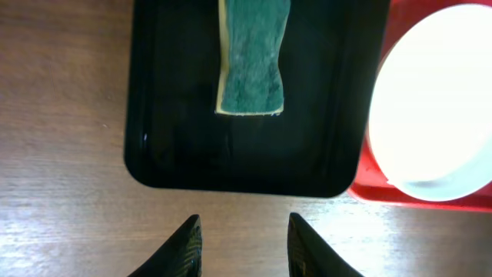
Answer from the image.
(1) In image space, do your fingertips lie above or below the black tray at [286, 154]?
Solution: Below.
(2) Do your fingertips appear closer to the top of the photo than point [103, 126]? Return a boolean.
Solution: False.
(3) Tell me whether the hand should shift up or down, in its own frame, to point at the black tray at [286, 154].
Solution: Down.
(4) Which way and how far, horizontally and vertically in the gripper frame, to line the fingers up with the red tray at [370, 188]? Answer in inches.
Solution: 5 in to the right, 4 in down.
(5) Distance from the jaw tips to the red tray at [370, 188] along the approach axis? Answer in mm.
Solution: Around 140 mm.
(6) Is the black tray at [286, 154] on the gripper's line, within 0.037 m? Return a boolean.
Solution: False
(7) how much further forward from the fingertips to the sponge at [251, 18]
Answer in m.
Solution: Around 0.14 m.
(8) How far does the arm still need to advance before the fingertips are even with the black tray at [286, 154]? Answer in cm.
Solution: Around 14 cm.
